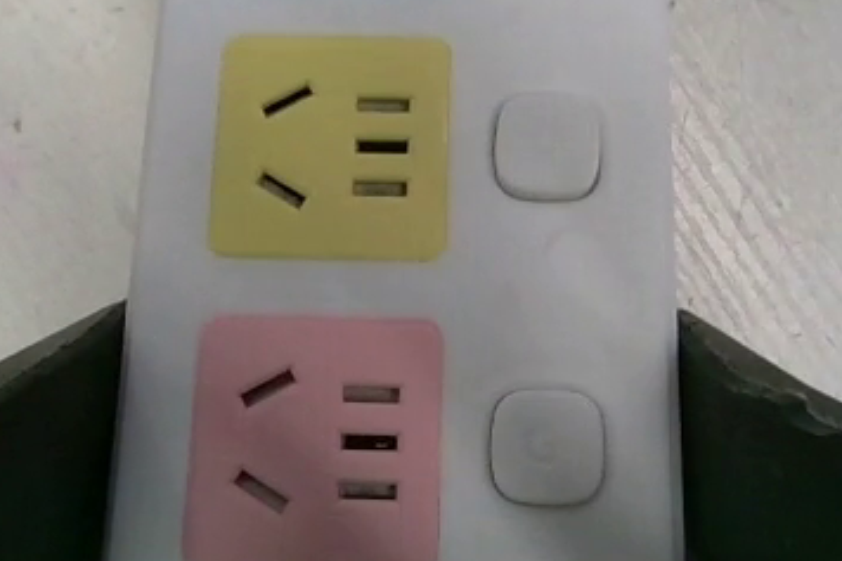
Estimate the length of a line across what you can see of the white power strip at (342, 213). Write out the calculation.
Actual span ≈ 7.3 cm
Edge pixels: (143, 213), (670, 213)
Span in pixels = 670 - 143 = 527 px
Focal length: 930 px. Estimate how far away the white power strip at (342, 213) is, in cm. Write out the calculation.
Depth = focal length * actual span / span in pixels = 930 * 7.3 / 527 = 12.9 cm
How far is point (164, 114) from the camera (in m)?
0.130
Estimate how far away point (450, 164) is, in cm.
12.7
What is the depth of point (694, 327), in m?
0.134
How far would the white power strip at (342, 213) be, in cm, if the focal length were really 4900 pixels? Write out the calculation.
Depth = focal length * actual span / span in pixels = 4900 * 7.3 / 527 = 67.9 cm
